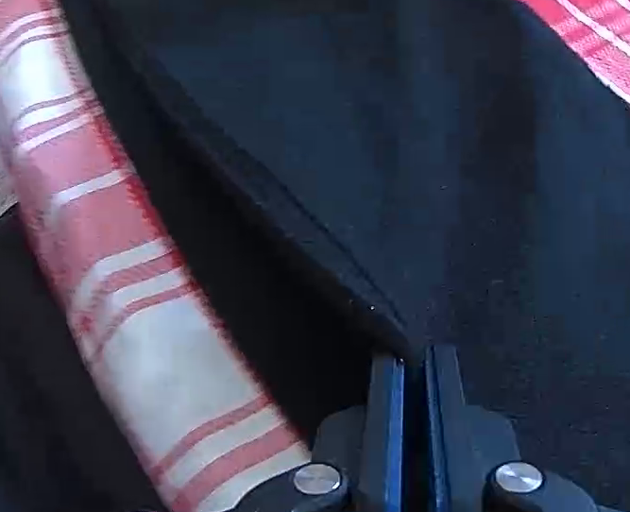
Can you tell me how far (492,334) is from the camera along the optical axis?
0.509 feet

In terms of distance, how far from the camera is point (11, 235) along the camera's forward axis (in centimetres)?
25.6

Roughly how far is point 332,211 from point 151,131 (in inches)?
3.71

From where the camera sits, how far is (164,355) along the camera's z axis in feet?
0.59

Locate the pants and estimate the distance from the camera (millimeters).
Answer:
(399, 77), 200 millimeters

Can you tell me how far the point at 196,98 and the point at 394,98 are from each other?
2.72 inches

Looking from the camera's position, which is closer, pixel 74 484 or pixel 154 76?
pixel 74 484

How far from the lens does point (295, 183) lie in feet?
0.56

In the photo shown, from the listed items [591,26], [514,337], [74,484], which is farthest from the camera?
[591,26]

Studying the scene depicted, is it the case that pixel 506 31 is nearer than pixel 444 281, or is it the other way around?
pixel 444 281

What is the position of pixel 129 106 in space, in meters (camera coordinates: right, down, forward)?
(-0.078, -0.060, 0.228)

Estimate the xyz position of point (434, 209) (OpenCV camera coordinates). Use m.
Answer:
(0.036, -0.014, 0.172)

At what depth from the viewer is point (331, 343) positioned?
0.17 m

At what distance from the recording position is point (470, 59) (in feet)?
0.67

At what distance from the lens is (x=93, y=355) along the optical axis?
19.5 cm

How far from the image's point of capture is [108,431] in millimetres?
190

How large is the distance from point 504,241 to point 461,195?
0.066 feet

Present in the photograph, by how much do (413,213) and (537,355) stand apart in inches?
2.19
